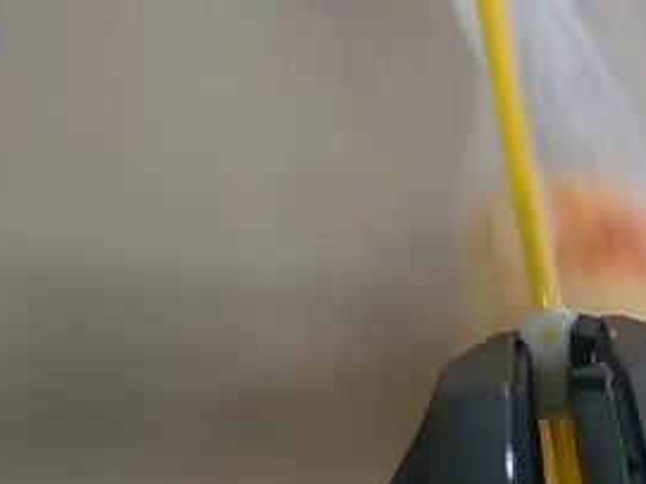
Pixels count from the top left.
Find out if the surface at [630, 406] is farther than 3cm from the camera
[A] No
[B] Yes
[B] Yes
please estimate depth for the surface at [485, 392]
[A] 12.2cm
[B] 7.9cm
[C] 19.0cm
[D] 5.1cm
[B] 7.9cm
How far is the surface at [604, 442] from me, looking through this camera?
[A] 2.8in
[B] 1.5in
[A] 2.8in
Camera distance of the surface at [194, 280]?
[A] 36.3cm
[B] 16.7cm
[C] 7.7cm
[B] 16.7cm
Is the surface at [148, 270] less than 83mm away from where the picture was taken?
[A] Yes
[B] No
[B] No
